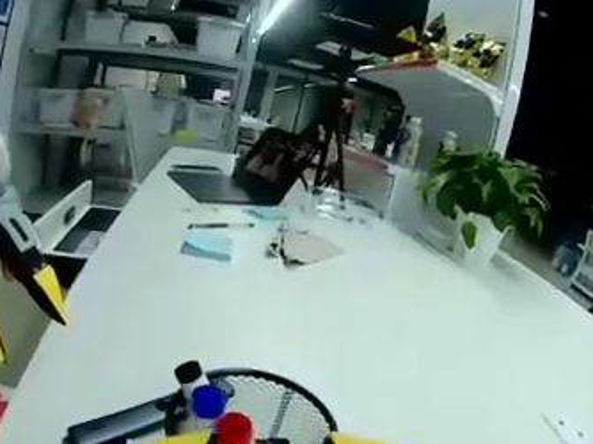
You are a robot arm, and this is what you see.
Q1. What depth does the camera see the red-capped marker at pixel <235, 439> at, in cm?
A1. Around 10.8 cm

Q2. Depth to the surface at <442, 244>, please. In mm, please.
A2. Around 1007 mm

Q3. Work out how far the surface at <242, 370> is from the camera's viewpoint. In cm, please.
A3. Around 20.3 cm

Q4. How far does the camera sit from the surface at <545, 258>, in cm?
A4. Around 466.3 cm

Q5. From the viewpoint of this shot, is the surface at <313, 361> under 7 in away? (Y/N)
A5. N

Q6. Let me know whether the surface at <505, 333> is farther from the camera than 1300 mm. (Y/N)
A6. N

